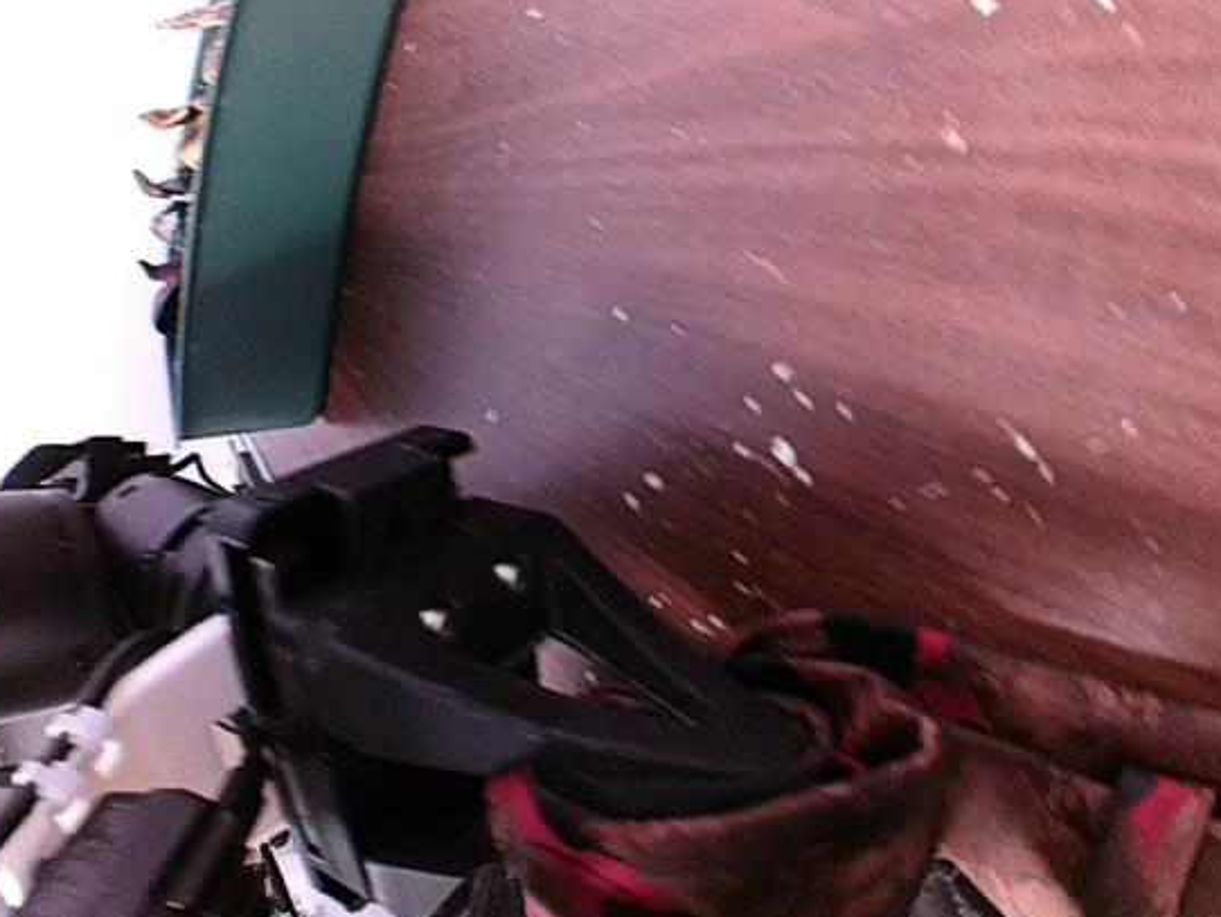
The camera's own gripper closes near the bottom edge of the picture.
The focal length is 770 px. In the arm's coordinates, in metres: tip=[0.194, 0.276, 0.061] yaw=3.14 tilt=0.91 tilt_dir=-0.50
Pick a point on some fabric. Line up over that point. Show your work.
Fabric: at (1066, 787)
Spot straight below the gripper: (713, 905)
Error right in the image ≈ 0.030 m
Error up in the image ≈ 0.011 m
Image right, in the arm's axes = (cos(yaw), sin(yaw)) = (cos(3.14), sin(3.14)) = (-1.000, 0.002)
Image up, in the arm's axes = (-sin(yaw), cos(yaw)) = (-0.002, -1.000)
Move = error right * image right + error up * image up = 0.030 * (-1.000, 0.002) + 0.011 * (-0.002, -1.000) = (-0.030, -0.011) m
New position = tip + move = (0.194, 0.276) + (-0.030, -0.011) = (0.164, 0.265) m
Distance to move = sqrt((-0.030)^2 + (-0.011)^2) = 0.032 m
Already lined up (within 0.02 m)? 0.032 >= 0.02, so no
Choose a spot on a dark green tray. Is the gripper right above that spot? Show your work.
Dark green tray: at (312, 28)
Spot straight below the gripper: (713, 905)
Error right in the image ≈ -0.254 m
Error up in the image ≈ 0.266 m
Image right, in the arm's axes = (cos(yaw), sin(yaw)) = (cos(3.14), sin(3.14)) = (-1.000, 0.002)
Image up, in the arm's axes = (-sin(yaw), cos(yaw)) = (-0.002, -1.000)
Move = error right * image right + error up * image up = -0.254 * (-1.000, 0.002) + 0.266 * (-0.002, -1.000) = (0.253, -0.267) m
New position = tip + move = (0.194, 0.276) + (0.253, -0.267) = (0.447, 0.009) m
Distance to move = sqrt(0.253^2 + (-0.267)^2) = 0.368 m
Lined up (within 0.02 m)? 0.368 >= 0.02, so no
